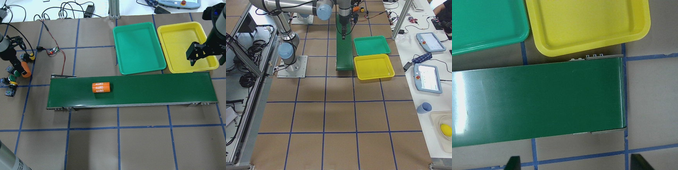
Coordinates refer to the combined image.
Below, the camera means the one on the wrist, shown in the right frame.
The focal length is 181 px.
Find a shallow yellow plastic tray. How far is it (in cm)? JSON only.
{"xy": [587, 19], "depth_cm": 41.7}
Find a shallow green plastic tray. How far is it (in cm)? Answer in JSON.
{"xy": [474, 23], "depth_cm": 39.6}
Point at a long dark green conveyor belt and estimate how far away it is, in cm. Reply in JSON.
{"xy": [529, 105], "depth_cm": 36.5}
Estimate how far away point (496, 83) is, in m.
0.354
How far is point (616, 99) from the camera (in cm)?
38.0
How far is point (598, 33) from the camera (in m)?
0.423
